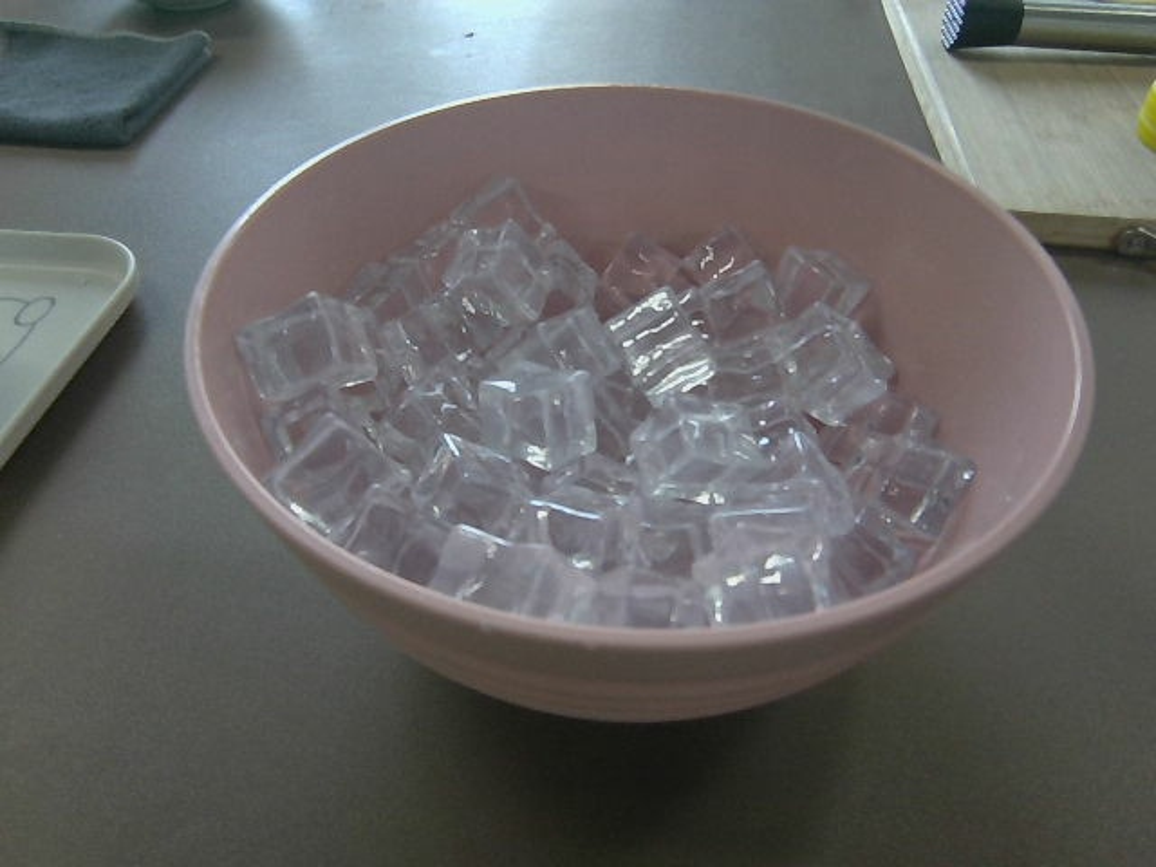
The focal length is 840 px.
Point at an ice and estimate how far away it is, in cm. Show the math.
Pixel: (307, 347)
Opposite edges: (244, 359), (367, 330)
Span in pixels = √((367 - 244)² + (359 - 330)²) = 126 px
Physical span ≈ 3.0 cm
Depth = focal length × physical span / span in pixels = 840 × 3.0 / 126 = 20.0 cm
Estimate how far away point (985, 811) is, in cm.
20.7
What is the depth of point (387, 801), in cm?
20.9
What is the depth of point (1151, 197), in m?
0.37
